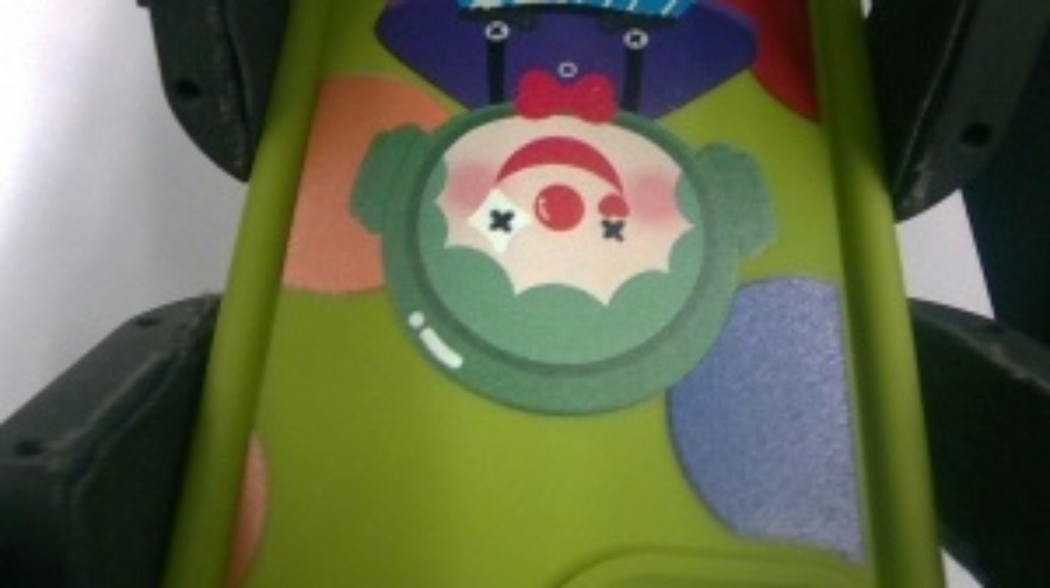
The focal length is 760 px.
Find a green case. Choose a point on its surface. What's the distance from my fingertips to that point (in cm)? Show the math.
Where the fingertips would meet: at (551, 333), depth ≈ 11.4 cm
Green case: at (561, 442), depth ≈ 7.3 cm
Forward = object depth - fingertip depth = 7.3 - 11.4 = -4.1 cm
Right of the fingertips ≈ -0.2 cm
Down from the fingertips ≈ 0.8 cm
Total distance = √(forward² + right² + down²) = √((-4.1)² + (-0.2)² + 0.8²) = 4.2 cm
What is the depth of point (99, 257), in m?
0.174
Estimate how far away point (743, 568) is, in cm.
6.7
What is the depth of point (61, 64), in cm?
19.2
